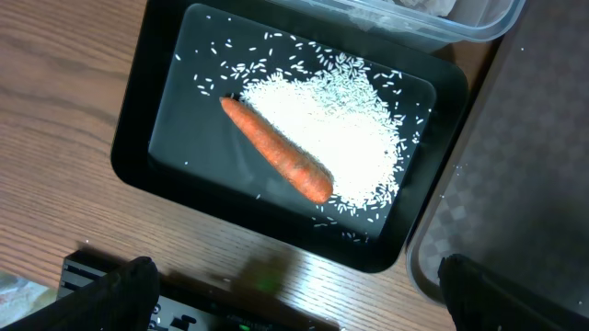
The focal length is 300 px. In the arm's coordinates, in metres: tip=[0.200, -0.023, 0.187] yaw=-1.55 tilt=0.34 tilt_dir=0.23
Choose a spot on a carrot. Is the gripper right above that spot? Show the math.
Carrot: at (304, 174)
Going straight down, the gripper lands at: (309, 180)
Offset right in the picture ≈ -0.005 m
Offset up in the picture ≈ 0.005 m
Picture right, in the arm's axes = (cos(yaw), sin(yaw)) = (cos(-1.55), sin(-1.55)) = (0.021, -1.000)
Picture up, in the arm's axes = (-sin(yaw), cos(yaw)) = (1.000, 0.021)
Move = offset right · picture right + offset up · picture up = -0.005 · (0.021, -1.000) + 0.005 · (1.000, 0.021) = (0.005, 0.005) m
Goal = tip + move = (0.200, -0.023) + (0.005, 0.005) = (0.205, -0.018) m
Distance to move = √(0.005² + 0.005²) = 0.007 m
Lined up (within 0.02 m)? 0.007 < 0.02, so yes
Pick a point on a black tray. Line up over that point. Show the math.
Black tray: at (156, 165)
Going straight down, the gripper lands at: (309, 180)
Offset right in the picture ≈ -0.158 m
Offset up in the picture ≈ 0.007 m
Picture right, in the arm's axes = (cos(yaw), sin(yaw)) = (cos(-1.55), sin(-1.55)) = (0.021, -1.000)
Picture up, in the arm's axes = (-sin(yaw), cos(yaw)) = (1.000, 0.021)
Move = offset right · picture right + offset up · picture up = -0.158 · (0.021, -1.000) + 0.007 · (1.000, 0.021) = (0.004, 0.158) m
Goal = tip + move = (0.200, -0.023) + (0.004, 0.158) = (0.204, 0.135) m
Distance to move = √(0.004² + 0.158²) = 0.158 m
Already lined up (within 0.02 m)? 0.158 ≥ 0.02, so no
